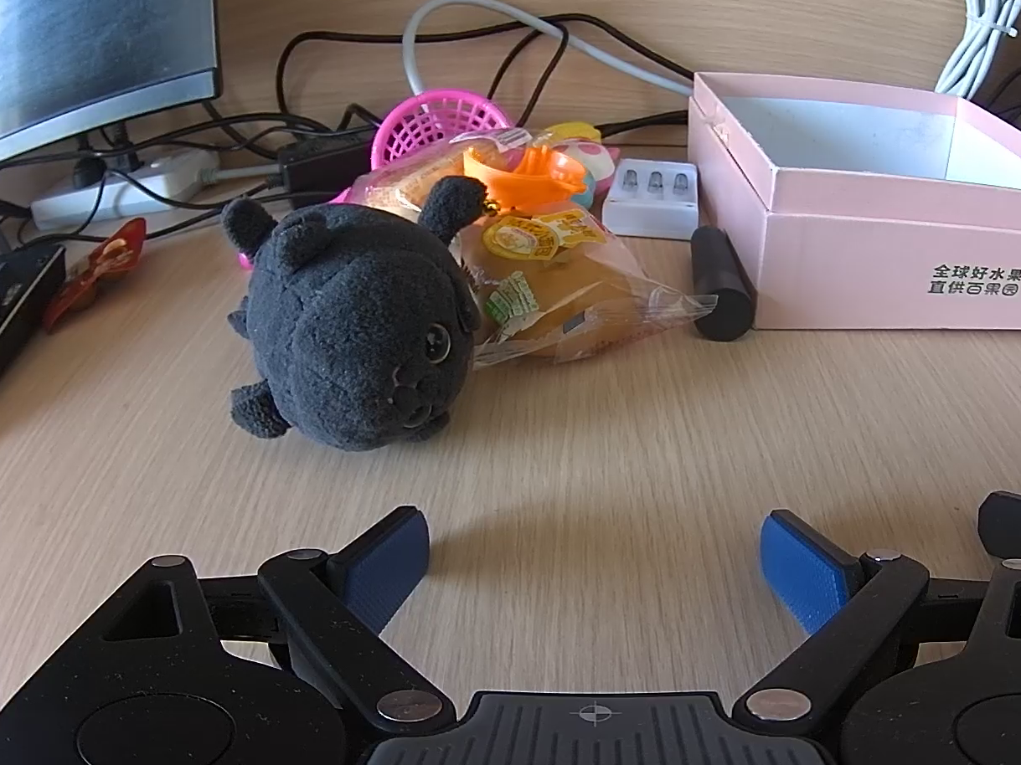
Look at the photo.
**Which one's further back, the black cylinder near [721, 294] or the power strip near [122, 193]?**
The power strip.

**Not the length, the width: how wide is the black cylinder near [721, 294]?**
Approx. 2.4 cm.

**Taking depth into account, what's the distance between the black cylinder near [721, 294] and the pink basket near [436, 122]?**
Approx. 20.6 cm.

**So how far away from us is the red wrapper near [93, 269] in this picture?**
Approx. 28.5 cm.

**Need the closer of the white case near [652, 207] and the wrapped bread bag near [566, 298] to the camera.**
The wrapped bread bag.

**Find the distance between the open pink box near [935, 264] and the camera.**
Approx. 23.4 cm.

